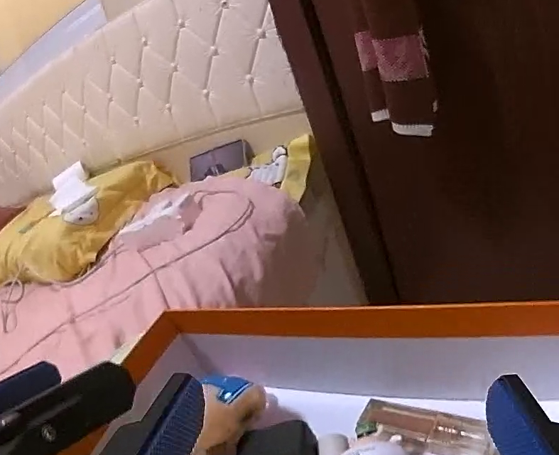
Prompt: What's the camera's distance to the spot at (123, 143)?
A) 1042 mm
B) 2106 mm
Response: A)

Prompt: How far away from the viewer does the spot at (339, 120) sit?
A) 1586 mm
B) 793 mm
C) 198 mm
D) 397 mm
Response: B)

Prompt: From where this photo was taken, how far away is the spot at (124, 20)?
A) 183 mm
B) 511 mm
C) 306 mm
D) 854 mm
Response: D)

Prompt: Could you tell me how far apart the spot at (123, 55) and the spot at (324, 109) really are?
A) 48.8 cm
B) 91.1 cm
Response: A)

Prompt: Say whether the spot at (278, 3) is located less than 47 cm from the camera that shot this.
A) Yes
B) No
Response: B)

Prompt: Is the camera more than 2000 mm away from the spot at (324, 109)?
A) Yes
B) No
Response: B)

